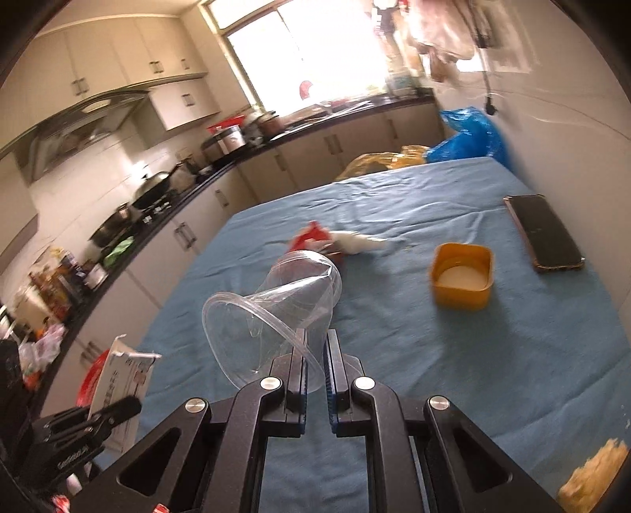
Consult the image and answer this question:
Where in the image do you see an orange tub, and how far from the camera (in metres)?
(463, 276), 0.224 metres

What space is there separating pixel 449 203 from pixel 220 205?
1.417 meters

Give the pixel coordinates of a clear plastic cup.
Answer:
(284, 304)

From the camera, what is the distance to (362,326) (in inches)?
9.31

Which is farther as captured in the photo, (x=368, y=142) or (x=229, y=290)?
(x=368, y=142)

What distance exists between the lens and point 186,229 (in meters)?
1.179

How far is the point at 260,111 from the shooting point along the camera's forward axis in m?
1.782

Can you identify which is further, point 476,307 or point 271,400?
point 476,307

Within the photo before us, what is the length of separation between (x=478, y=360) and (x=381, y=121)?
1.478 metres

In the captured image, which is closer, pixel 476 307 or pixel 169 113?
pixel 476 307

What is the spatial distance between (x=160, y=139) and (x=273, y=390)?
2063mm

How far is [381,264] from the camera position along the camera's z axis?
0.961 feet

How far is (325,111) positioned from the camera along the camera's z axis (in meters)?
1.594

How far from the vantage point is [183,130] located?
1636 millimetres

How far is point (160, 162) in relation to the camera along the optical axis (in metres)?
1.539

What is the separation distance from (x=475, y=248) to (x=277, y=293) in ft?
0.695

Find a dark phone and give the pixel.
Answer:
(546, 233)

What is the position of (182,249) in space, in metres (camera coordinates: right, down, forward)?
(-0.677, -0.121, 1.144)

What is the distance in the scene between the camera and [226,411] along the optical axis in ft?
0.216

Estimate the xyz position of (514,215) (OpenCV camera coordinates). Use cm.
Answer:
(29.0, -8.0, 24.6)
